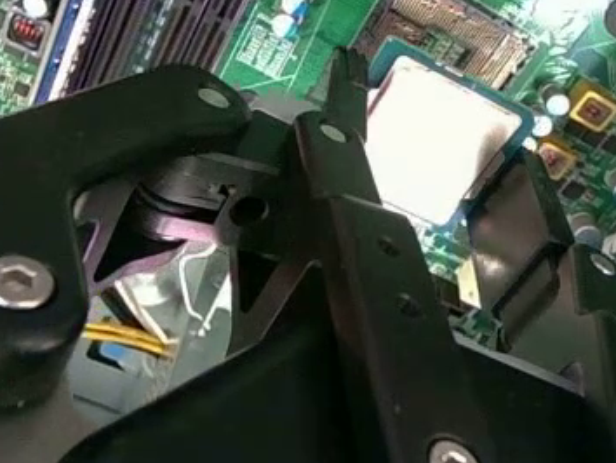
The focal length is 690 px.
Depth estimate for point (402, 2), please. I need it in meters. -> 0.171
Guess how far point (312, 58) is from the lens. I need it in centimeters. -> 18.4
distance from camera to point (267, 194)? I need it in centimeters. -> 11.3
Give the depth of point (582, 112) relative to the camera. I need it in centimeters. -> 18.0
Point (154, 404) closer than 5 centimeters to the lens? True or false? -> false
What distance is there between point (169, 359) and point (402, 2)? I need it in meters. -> 0.135
